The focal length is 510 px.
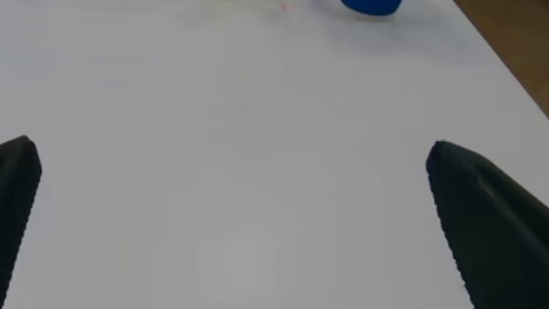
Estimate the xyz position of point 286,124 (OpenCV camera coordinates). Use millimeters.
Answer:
(7, -21, 369)

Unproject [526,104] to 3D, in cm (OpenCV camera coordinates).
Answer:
(20.2, -4.0, 44.7)

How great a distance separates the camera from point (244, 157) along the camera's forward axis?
0.334 m

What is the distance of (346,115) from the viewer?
39.1 centimetres

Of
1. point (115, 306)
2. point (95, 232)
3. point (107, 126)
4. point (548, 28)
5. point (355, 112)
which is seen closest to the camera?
point (115, 306)

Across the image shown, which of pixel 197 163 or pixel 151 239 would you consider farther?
pixel 197 163

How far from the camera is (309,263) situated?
27.7 centimetres

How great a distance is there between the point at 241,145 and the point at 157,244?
0.335 feet

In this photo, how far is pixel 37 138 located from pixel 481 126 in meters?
0.325

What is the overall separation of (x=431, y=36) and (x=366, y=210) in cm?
26.4

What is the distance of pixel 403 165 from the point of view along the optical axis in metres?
0.357

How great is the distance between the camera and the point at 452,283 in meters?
0.287

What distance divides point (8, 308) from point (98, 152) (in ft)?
0.388

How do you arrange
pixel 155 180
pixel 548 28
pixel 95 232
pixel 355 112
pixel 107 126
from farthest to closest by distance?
pixel 548 28 → pixel 355 112 → pixel 107 126 → pixel 155 180 → pixel 95 232

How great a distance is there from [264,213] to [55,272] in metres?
0.122

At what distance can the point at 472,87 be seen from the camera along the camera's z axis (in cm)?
45.5

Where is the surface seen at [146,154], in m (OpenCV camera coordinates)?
(-0.083, 0.000, 0.317)

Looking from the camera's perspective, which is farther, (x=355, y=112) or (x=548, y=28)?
(x=548, y=28)

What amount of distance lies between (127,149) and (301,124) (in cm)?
12.7

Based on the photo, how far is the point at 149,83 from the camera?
0.379 metres

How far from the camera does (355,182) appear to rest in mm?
335

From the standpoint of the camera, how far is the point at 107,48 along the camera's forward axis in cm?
40.5

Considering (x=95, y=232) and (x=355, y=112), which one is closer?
(x=95, y=232)
